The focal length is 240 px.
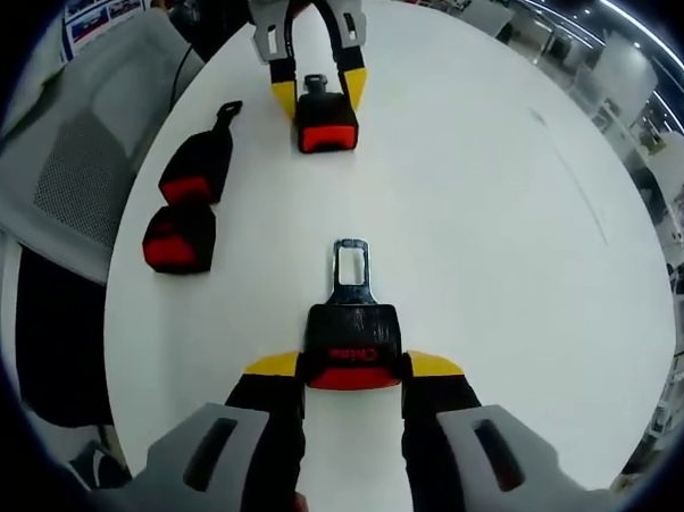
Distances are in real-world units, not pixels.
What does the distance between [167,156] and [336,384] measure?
0.887 ft

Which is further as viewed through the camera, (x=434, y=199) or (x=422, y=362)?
(x=434, y=199)

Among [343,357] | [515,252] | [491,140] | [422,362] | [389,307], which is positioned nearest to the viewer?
[422,362]

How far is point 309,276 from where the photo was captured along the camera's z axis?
0.498ft

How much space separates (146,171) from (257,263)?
0.19 m

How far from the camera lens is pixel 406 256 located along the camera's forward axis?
0.16 metres

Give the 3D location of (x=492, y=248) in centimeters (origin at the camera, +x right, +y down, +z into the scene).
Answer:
(12.5, -0.7, 17.2)

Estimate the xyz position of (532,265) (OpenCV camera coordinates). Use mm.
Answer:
(173, 8, 168)

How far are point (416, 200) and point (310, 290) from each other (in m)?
0.11

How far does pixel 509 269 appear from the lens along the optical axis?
16.4cm

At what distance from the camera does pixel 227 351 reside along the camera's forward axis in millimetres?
127

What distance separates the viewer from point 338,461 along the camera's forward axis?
10.3 centimetres

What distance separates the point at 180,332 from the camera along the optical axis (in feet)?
0.42

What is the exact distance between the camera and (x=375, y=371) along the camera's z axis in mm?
109

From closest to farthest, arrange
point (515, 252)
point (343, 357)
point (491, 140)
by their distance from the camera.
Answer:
point (343, 357), point (515, 252), point (491, 140)

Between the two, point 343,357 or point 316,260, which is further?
point 316,260

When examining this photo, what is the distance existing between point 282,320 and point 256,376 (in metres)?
0.06

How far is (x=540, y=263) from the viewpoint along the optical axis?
170mm

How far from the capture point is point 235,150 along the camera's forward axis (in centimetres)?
19.8

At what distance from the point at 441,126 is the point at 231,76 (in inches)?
12.57

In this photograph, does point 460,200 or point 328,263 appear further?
point 460,200

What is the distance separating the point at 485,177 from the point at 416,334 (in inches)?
7.03

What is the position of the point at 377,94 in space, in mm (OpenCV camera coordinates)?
(45, -205, 254)
